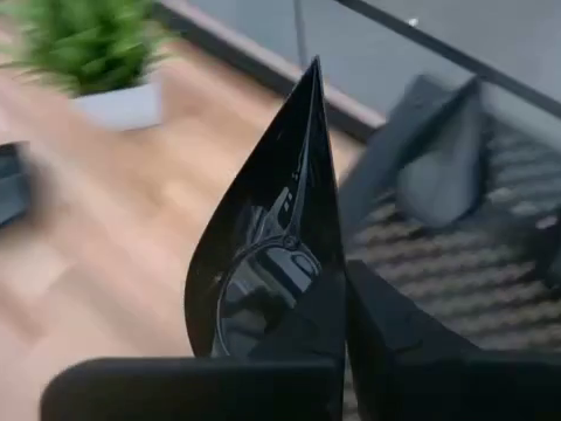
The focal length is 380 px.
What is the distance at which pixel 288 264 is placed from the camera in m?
0.123

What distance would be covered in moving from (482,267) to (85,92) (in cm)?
32.9

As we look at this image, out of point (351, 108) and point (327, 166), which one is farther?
point (351, 108)

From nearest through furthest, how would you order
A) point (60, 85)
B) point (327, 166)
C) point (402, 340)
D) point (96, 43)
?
point (402, 340) < point (327, 166) < point (96, 43) < point (60, 85)

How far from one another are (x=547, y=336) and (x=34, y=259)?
397 millimetres

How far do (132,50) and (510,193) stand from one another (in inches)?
11.42

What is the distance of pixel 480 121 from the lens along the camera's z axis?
22.8 cm

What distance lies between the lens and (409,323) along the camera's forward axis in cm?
6.8

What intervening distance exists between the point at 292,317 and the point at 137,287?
0.303m

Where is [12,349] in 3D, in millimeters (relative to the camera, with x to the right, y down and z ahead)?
(-222, 115, 328)

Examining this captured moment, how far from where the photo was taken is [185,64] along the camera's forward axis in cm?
42.4

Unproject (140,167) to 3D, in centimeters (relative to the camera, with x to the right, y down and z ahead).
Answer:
(-13.6, -4.2, 38.3)

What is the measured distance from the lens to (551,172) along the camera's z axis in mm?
215

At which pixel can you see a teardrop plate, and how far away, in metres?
(270, 234), 0.124 metres

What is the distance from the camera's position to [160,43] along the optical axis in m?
0.436

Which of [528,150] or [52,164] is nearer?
[528,150]

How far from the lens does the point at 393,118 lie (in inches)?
9.18

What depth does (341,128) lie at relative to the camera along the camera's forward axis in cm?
37.7
